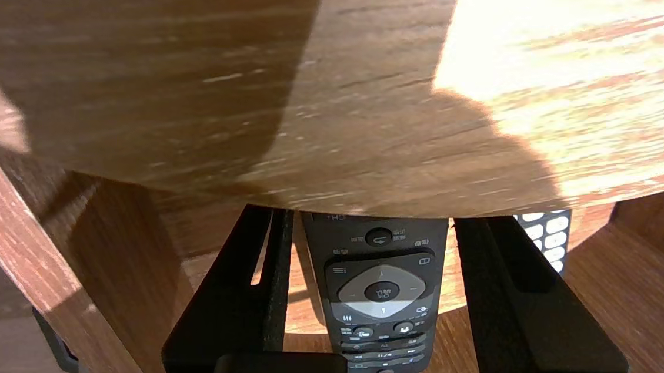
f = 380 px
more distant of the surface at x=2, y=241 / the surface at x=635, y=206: The surface at x=635, y=206.
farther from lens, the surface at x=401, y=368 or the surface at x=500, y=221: The surface at x=401, y=368.
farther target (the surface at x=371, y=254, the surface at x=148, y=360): The surface at x=148, y=360.
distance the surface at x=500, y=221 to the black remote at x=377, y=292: 0.040 metres.
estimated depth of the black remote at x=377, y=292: 0.108 metres.
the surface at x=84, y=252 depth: 0.110 metres.
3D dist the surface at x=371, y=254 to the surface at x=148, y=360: 0.088 metres.
